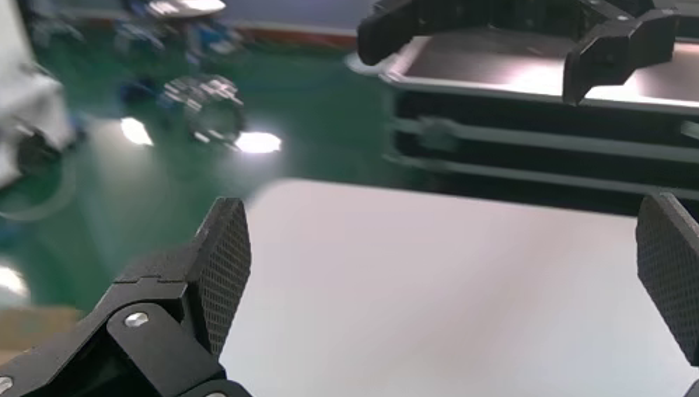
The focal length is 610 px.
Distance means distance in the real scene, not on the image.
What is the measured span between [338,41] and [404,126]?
171.1 cm

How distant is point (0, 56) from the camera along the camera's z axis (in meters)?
2.235

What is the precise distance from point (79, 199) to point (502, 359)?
1.963 meters

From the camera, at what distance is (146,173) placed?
2323 mm

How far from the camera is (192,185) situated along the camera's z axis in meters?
2.231

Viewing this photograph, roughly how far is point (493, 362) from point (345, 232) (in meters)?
0.257

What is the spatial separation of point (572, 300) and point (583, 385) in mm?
105

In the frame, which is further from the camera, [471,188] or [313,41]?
[313,41]

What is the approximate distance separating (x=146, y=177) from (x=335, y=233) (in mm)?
1725

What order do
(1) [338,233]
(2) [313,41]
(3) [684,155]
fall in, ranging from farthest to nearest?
(2) [313,41]
(3) [684,155]
(1) [338,233]

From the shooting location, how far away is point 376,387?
0.536 meters

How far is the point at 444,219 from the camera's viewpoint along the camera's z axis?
2.408ft

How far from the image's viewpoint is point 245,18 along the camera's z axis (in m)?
3.653

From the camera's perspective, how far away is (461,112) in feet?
6.118

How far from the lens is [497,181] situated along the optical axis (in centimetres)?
198.1

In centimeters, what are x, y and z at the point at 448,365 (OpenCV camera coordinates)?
(9.0, 15.0, 54.5)

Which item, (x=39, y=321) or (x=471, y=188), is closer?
(x=39, y=321)

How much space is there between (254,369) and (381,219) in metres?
0.254

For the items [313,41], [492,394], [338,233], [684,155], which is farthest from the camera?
[313,41]

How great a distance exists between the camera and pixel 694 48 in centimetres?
199.6

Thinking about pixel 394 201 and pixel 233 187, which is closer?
pixel 394 201

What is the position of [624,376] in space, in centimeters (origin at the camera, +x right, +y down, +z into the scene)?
(23.8, 15.4, 51.1)

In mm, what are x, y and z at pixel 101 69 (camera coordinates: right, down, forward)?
(-1295, -681, 3305)
